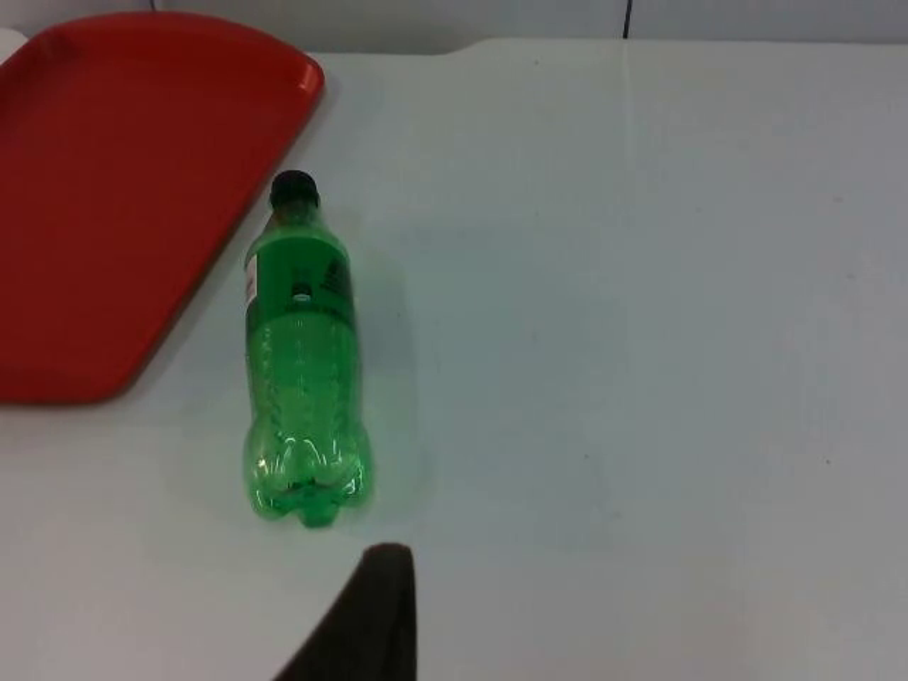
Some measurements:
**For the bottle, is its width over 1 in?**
yes

